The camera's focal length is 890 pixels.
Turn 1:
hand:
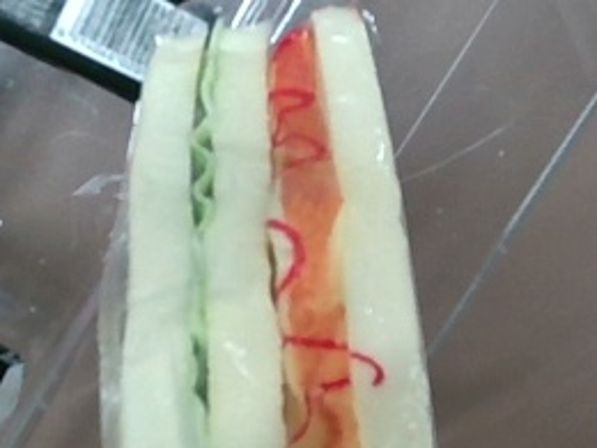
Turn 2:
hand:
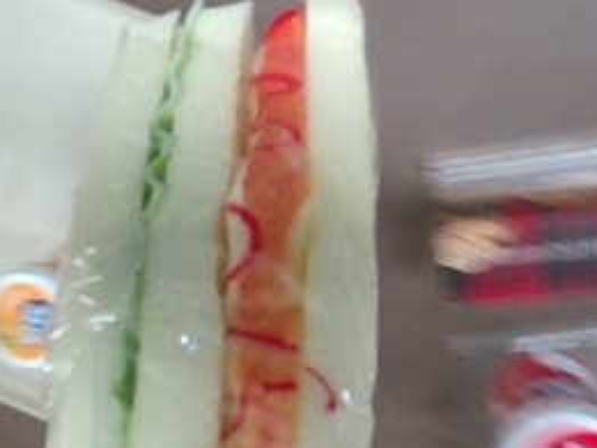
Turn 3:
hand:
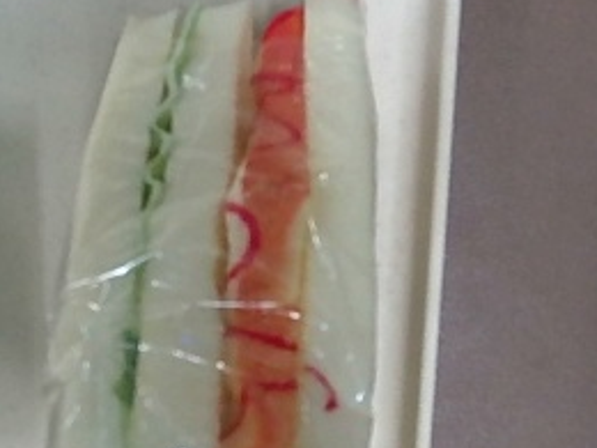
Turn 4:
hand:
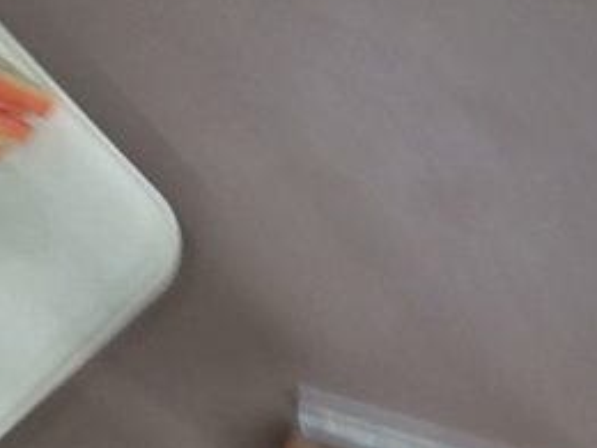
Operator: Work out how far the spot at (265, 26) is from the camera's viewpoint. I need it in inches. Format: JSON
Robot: {"answer_in": 17.8}
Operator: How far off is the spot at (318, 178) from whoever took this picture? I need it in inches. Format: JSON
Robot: {"answer_in": 18.1}
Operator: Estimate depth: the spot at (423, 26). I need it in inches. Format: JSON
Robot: {"answer_in": 17.9}
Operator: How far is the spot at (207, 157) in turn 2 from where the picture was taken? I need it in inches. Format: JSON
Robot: {"answer_in": 6.2}
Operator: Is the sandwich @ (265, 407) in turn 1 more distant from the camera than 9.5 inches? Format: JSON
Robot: {"answer": false}
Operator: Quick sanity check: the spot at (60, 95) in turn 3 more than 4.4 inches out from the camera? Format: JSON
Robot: {"answer": true}
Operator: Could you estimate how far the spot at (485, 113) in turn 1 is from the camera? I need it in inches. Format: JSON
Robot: {"answer_in": 14.0}
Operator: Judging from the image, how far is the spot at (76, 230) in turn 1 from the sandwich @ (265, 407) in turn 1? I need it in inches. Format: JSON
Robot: {"answer_in": 9.1}
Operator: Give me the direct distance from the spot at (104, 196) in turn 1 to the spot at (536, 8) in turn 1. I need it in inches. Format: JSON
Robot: {"answer_in": 7.4}
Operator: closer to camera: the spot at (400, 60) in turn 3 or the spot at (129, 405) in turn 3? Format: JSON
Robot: {"answer": "spot at (129, 405) in turn 3"}
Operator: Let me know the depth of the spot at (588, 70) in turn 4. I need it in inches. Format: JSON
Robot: {"answer_in": 18.0}
